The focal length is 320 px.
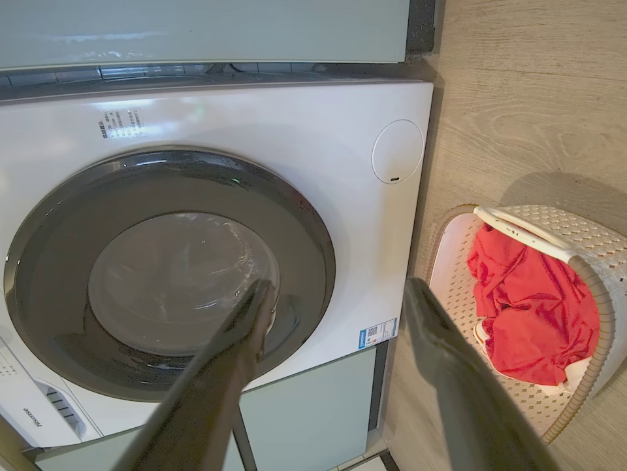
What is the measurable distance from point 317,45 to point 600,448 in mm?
683

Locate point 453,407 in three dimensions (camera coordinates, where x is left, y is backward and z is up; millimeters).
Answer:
(-29, -65, -36)

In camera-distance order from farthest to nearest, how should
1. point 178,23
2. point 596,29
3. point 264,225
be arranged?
point 264,225 → point 178,23 → point 596,29

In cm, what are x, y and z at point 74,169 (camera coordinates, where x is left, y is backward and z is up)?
(30.6, -42.4, 8.4)

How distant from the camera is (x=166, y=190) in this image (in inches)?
17.69

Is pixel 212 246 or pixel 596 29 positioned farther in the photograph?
pixel 212 246

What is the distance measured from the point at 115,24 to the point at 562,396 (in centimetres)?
72.2

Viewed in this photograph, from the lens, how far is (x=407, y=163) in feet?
1.953

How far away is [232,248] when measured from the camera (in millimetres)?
571

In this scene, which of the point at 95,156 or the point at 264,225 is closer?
the point at 95,156

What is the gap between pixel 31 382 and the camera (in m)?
0.545

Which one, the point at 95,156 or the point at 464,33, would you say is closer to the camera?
the point at 95,156

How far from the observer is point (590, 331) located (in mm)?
331

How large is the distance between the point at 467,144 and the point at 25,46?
62.4 cm

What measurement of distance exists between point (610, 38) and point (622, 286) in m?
0.268

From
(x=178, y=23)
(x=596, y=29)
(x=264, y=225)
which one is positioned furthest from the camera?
(x=264, y=225)

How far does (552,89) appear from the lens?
15.20 inches

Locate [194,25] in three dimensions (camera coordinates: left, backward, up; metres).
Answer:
(0.151, -0.412, 0.268)

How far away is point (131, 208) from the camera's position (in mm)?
453

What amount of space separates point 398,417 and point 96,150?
3.474ft

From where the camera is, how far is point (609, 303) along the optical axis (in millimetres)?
253

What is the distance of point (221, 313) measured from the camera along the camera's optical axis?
63.1cm

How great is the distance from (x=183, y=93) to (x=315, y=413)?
82.4 cm
